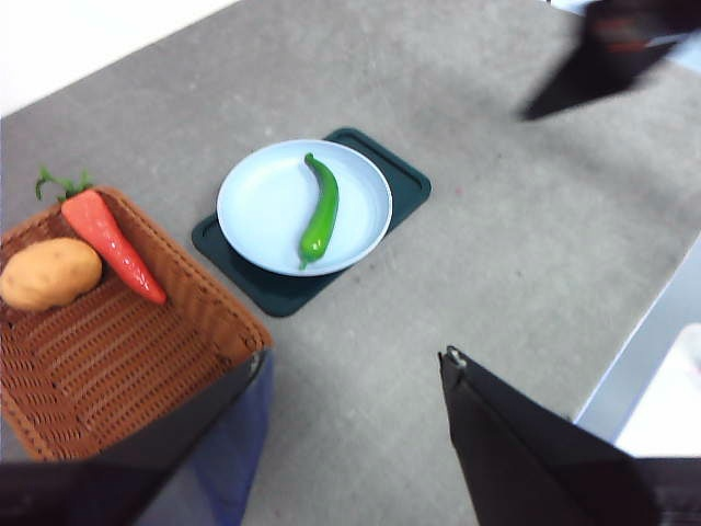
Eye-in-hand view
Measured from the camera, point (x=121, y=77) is 735 millimetres away.
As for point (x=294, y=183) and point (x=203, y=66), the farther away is point (x=203, y=66).
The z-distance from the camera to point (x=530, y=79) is 761 millimetres.
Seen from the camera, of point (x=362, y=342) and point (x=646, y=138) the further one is point (x=646, y=138).
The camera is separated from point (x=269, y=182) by 628 millimetres.
